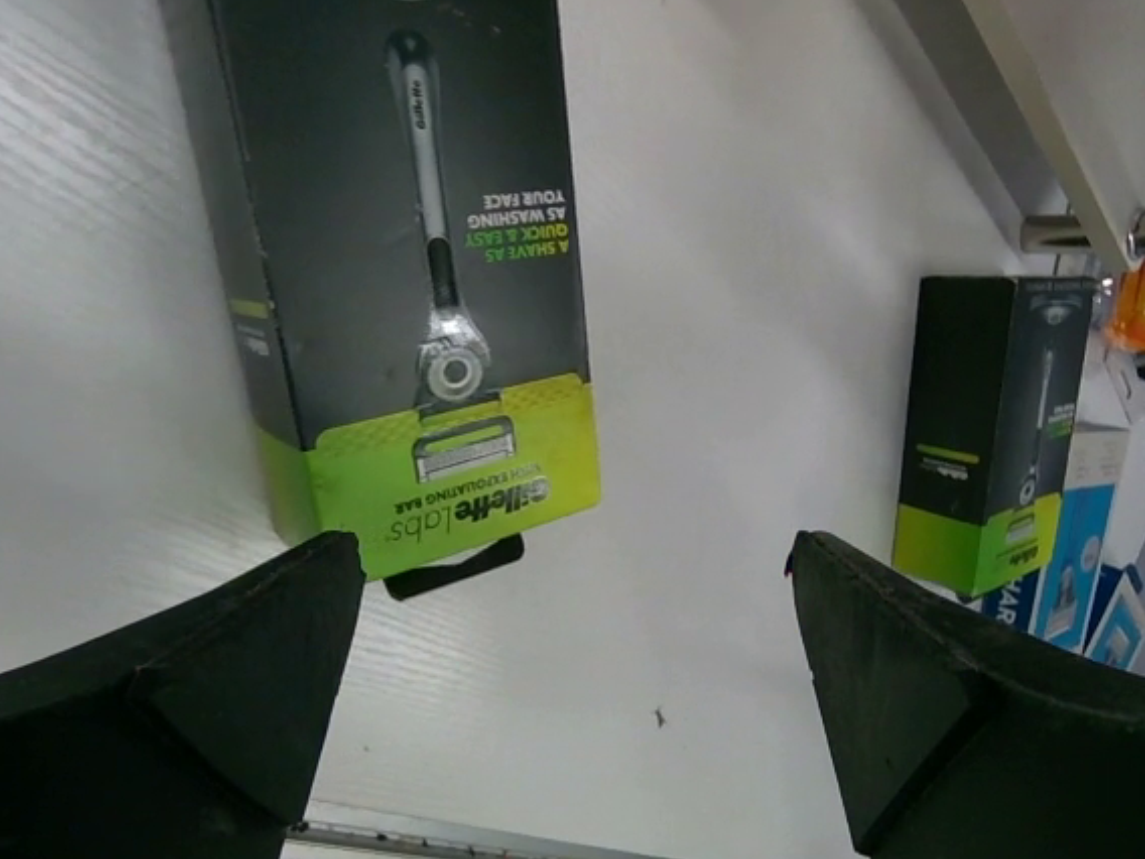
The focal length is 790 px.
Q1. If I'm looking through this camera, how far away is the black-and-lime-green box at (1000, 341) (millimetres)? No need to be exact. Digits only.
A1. 415

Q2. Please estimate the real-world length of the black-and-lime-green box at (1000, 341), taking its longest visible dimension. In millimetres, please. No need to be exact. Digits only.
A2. 175

